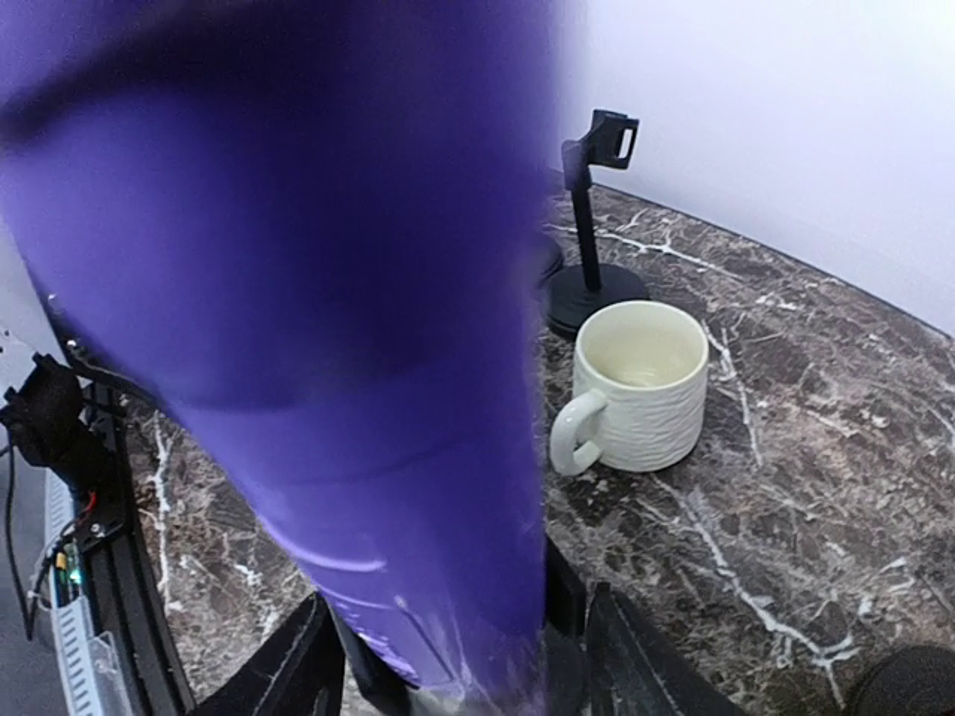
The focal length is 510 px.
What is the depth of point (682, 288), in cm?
49.0
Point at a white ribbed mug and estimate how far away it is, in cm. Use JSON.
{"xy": [631, 416], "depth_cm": 31.3}
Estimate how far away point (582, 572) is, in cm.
30.5
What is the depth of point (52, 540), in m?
0.390
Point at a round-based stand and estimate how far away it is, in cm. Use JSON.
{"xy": [575, 305], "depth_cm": 47.5}
